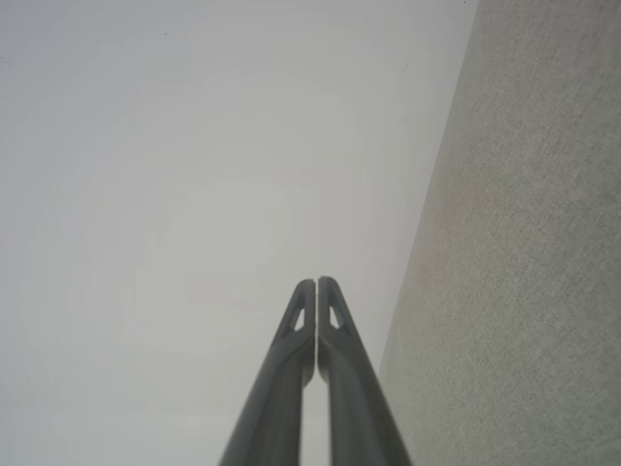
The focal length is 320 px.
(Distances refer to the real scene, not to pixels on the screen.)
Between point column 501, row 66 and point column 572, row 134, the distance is 101mm.
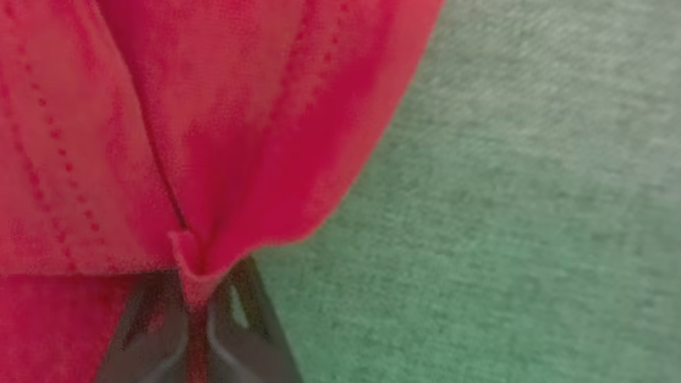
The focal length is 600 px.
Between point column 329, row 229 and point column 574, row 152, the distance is 35mm.
